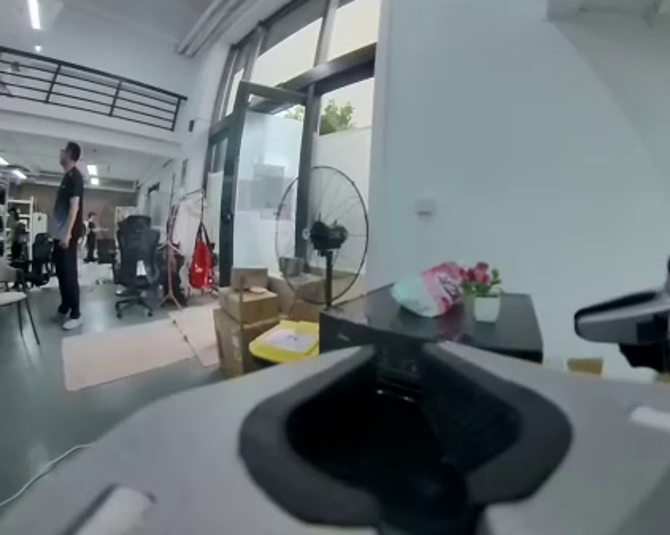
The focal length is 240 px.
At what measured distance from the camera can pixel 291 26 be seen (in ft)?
7.846

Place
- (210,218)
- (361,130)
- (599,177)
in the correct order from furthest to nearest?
(210,218)
(361,130)
(599,177)

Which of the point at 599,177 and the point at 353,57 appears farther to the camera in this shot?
the point at 353,57

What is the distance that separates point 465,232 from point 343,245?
2.772ft

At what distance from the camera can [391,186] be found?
1342 mm

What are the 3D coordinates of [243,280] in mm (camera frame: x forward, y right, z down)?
(1755, -660, 99)

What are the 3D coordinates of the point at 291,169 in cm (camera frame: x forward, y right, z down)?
(223.9, -45.3, -94.4)

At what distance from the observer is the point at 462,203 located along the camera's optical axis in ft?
3.559

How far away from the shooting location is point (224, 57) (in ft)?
10.850

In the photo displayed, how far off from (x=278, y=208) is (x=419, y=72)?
1652 millimetres

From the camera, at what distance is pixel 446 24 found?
92.2cm

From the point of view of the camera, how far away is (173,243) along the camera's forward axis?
2987mm

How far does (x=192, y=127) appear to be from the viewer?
343.7cm

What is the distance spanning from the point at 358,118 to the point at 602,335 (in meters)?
2.163

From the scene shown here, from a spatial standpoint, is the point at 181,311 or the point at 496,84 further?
the point at 181,311

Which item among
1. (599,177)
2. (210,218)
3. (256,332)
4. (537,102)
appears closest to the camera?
(599,177)

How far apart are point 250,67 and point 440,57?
3213mm

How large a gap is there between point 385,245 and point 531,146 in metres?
0.982

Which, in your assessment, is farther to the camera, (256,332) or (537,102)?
(256,332)

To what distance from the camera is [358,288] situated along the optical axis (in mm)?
1822

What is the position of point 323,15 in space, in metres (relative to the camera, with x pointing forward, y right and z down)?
(1.960, -0.331, -2.952)

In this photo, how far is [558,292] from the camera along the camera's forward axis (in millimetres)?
836

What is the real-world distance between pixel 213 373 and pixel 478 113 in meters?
2.399
